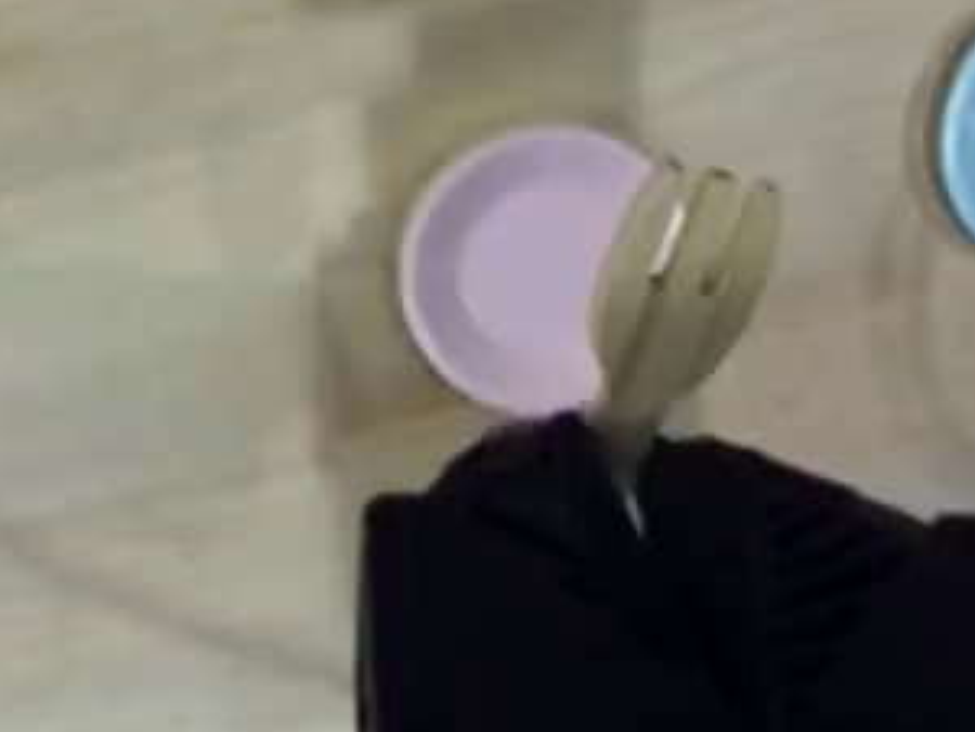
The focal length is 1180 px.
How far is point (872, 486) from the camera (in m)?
0.347
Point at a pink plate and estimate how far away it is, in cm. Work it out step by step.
Pixel: (521, 209)
Edge pixels: (481, 400), (545, 128)
Apparent span = sqrt((545 - 481)^2 + (400 - 128)^2) = 279 px
Actual span: about 7.5 cm
Distance from the camera = focal length * actual span / apparent span = 1180 * 7.5 / 279 = 31.7 cm
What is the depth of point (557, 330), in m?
0.328
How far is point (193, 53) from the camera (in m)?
0.316
